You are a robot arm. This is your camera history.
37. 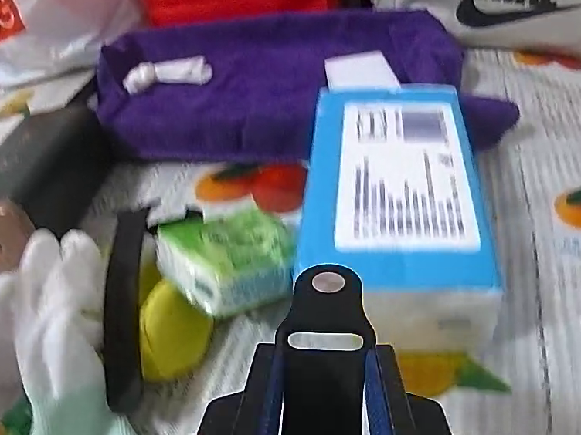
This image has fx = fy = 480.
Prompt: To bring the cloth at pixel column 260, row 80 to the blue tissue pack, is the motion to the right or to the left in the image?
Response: right

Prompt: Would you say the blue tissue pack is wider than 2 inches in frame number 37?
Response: yes

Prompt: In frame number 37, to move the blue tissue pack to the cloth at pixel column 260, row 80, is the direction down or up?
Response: up

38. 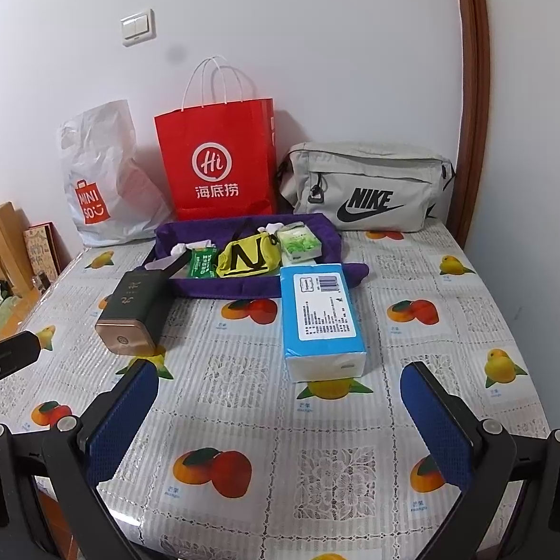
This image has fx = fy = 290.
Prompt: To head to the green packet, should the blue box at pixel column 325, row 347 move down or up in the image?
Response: up

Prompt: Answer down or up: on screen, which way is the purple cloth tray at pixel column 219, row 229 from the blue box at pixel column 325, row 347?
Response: up

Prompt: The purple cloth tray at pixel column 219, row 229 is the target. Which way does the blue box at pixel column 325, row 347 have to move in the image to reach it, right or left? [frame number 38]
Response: left

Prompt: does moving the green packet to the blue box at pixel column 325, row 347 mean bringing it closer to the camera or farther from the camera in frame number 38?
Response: closer

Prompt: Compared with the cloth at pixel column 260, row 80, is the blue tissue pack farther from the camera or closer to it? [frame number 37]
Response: closer

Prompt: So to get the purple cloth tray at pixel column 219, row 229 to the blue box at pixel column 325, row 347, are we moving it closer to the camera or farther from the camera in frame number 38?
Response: closer

